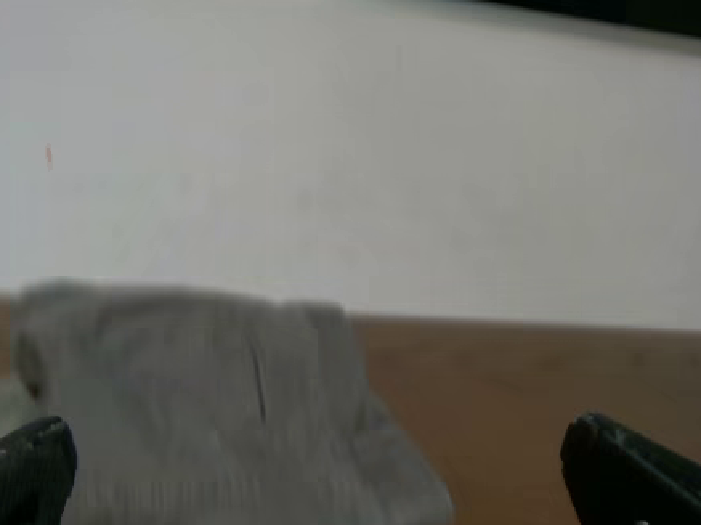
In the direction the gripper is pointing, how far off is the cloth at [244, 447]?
5.6 inches.
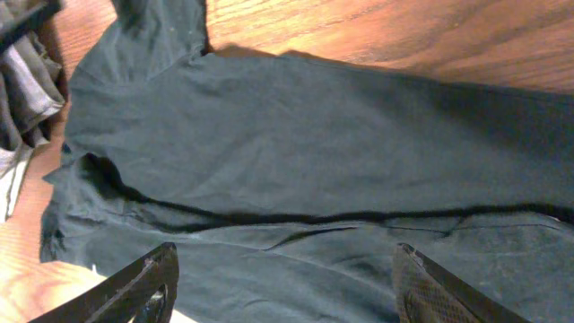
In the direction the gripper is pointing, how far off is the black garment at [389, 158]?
4.2 inches.
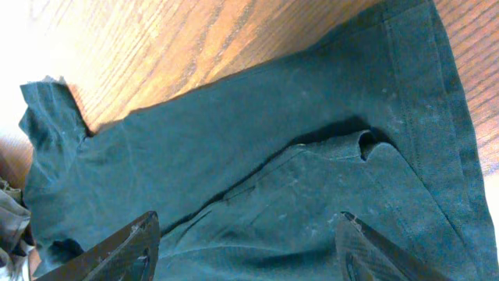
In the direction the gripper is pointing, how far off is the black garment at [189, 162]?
5.5 inches.
